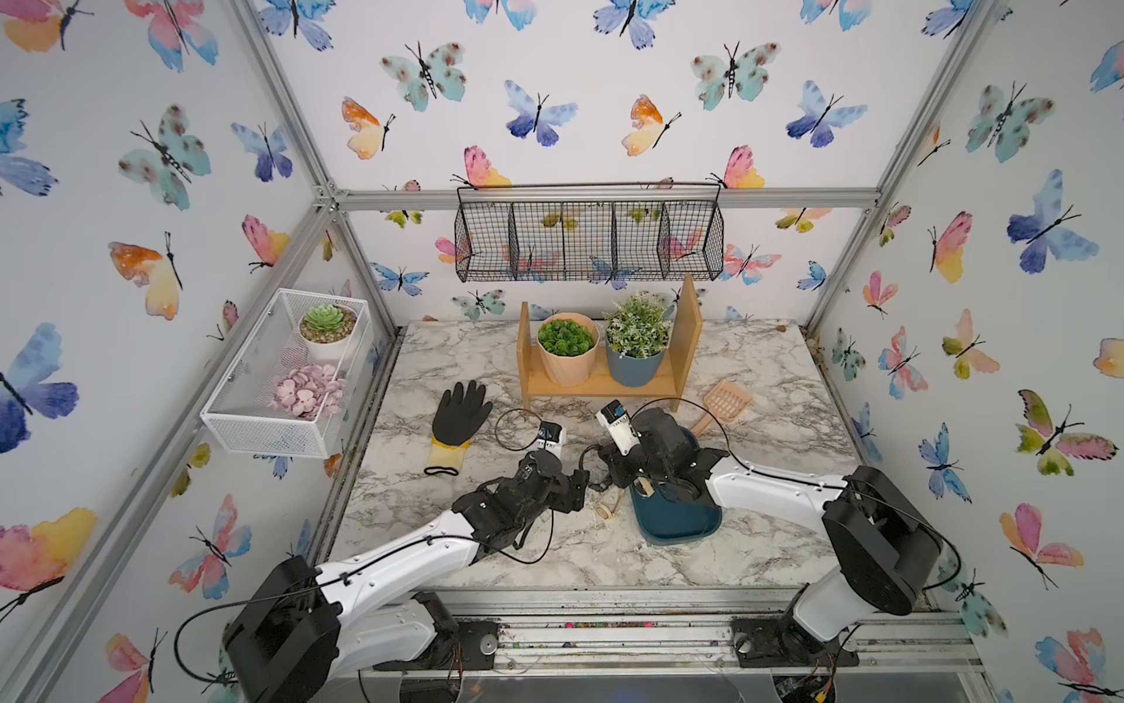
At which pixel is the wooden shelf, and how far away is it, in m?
(689, 310), 0.862 m
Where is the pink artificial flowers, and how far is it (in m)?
(311, 390), 0.639 m
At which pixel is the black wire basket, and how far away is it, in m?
(678, 232), 0.996 m
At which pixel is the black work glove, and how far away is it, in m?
(459, 410), 1.036 m
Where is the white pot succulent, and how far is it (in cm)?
(325, 331), 72.5 cm
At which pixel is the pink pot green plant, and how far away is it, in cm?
(568, 343), 93.0 cm
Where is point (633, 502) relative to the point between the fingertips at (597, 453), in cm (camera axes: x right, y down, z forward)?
6.9, 9.1, -2.3
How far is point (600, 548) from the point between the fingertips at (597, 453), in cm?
18.3
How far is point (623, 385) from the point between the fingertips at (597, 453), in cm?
20.4
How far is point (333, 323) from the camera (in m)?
0.731
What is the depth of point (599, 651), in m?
0.749
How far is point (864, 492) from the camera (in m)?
0.504
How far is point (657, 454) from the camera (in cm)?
69.9
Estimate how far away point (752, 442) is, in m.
1.006
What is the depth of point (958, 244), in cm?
77.5
